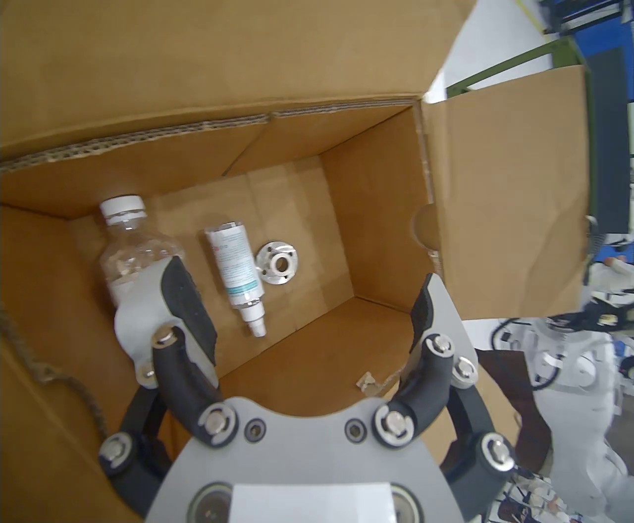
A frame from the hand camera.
the small white spray bottle seen at (237,269) observed depth: 25.6 cm
the spot at (182,343) or the round metal flange seen at (278,263) farther away: the round metal flange seen at (278,263)
direct distance the round metal flange seen at (278,263)–the spot at (384,382): 18.4 cm
farther of the spot at (482,412) and the spot at (83,219): the spot at (83,219)
distance from camera to the spot at (431,344): 7.8 cm
camera-nearest of the spot at (245,408) and the spot at (398,188): the spot at (245,408)
